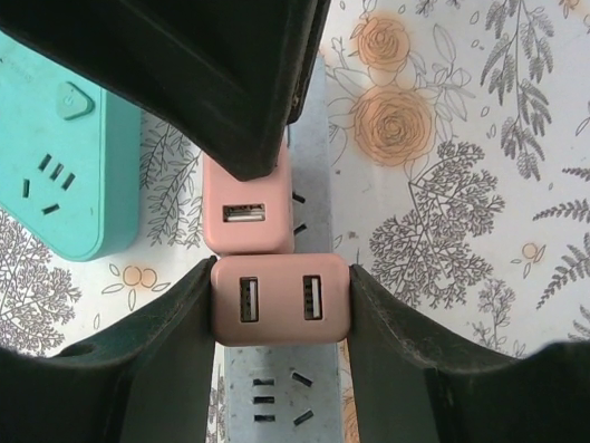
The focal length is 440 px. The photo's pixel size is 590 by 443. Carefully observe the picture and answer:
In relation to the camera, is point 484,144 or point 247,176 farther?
point 484,144

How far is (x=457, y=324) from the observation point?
0.214 meters

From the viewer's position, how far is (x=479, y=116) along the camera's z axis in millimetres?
218

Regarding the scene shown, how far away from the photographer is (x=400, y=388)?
0.076 metres

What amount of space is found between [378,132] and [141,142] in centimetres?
11.7

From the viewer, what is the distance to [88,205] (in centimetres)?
17.8

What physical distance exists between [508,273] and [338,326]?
5.17 inches

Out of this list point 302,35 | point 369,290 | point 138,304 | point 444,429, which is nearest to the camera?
point 444,429

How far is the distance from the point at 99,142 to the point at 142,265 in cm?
6.5

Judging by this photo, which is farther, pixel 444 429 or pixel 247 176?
pixel 247 176

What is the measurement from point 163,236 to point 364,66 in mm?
130

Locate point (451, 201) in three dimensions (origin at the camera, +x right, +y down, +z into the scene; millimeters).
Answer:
(77, -10, 216)

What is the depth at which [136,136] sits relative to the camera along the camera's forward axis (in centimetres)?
19.8

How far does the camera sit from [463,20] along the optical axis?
219 millimetres

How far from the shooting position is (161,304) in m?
0.102

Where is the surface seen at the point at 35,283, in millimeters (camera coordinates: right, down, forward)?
(-127, 30, 211)

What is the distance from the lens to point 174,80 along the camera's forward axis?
97 millimetres

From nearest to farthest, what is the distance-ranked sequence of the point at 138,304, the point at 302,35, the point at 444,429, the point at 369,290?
the point at 444,429
the point at 302,35
the point at 369,290
the point at 138,304

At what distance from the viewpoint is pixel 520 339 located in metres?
0.214

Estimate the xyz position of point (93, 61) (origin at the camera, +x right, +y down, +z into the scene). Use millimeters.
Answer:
(-41, -33, 88)

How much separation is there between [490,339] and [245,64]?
0.186m

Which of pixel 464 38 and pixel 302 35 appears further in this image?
pixel 464 38

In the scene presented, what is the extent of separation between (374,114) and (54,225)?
15.4cm
